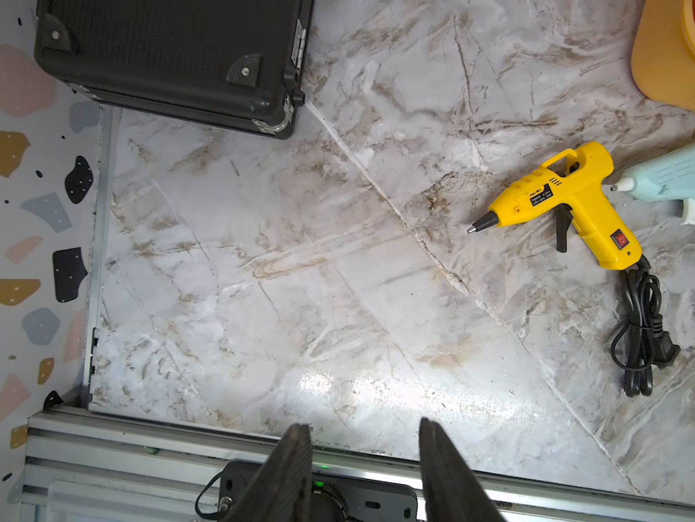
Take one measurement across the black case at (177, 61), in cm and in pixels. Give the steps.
Real span ≈ 21.1 cm
Opposite edges: (34, 53), (301, 69)
Apparent span = √((301 - 34)² + (69 - 53)²) = 267 px
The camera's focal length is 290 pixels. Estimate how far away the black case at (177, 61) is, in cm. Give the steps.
Depth = focal length · real span / apparent span = 290 · 21.1 / 267 = 22.9 cm
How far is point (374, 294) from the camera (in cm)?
29.4
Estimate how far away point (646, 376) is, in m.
0.26
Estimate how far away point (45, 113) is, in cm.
29.1
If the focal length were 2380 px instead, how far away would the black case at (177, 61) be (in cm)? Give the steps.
Depth = focal length · real span / apparent span = 2380 · 21.1 / 267 = 188.1 cm
